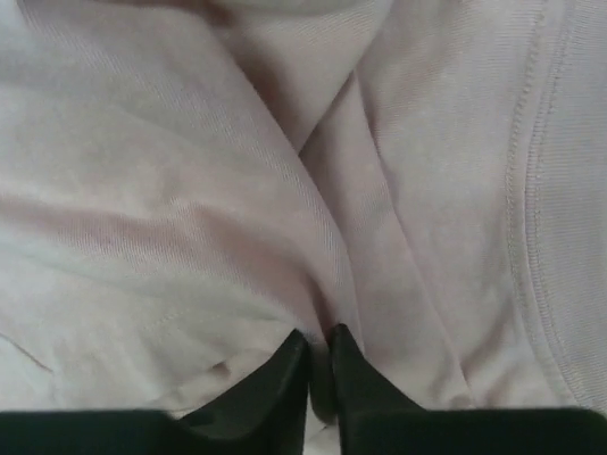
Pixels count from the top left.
How far do I shift left or right to line up with the cloth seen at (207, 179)? Use mm. A rough figure will do.
=> left: 33 mm
How far must the end effector move forward until its tips are level with the cloth? Use mm. A rough figure will do.
=> 28 mm
